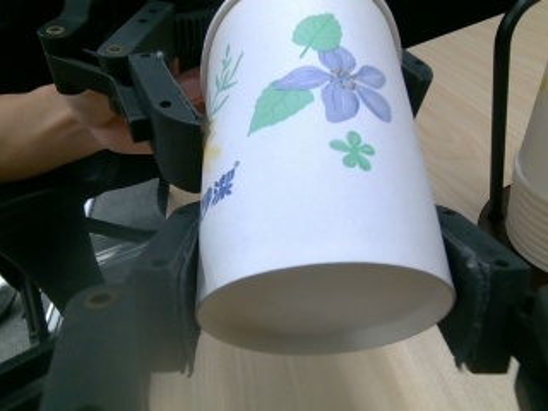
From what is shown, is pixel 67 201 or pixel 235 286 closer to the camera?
pixel 235 286

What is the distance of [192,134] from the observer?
89mm

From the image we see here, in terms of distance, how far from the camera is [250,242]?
0.189ft

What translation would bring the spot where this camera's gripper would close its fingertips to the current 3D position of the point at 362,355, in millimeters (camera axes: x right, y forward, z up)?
(36, 80, -71)

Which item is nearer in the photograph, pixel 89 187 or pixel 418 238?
pixel 418 238

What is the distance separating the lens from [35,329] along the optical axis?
3.834 ft

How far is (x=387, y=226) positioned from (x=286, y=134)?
0.02 meters

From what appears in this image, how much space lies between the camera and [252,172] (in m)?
0.06

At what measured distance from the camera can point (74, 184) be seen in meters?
0.35

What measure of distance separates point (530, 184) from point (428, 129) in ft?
0.54

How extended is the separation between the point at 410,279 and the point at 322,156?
0.03 m

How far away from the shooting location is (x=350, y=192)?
0.189 feet

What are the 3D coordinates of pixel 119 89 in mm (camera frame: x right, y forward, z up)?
(-46, 111, 34)

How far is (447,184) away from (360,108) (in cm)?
22.8

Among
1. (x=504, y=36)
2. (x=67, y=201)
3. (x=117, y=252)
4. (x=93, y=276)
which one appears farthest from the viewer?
(x=117, y=252)

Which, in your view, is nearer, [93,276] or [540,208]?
[540,208]

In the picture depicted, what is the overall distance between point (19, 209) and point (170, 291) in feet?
1.17

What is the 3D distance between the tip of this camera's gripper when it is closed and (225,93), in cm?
5.1

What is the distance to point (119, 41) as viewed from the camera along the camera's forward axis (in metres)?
0.12

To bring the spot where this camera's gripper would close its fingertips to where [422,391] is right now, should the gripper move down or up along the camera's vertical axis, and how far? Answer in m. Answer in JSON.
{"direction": "down", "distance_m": 0.080}

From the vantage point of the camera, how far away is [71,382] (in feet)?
0.15

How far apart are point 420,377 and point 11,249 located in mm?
383

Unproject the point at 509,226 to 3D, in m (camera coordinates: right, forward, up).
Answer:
(0.128, 0.199, -0.012)

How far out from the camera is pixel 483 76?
358mm

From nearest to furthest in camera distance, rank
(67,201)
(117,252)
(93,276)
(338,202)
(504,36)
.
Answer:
(338,202), (504,36), (67,201), (93,276), (117,252)

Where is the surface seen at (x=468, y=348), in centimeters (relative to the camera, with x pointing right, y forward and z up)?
(3.8, 7.1, -2.8)

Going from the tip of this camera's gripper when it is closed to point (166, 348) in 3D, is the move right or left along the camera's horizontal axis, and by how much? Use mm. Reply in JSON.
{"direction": "left", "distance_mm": 29}
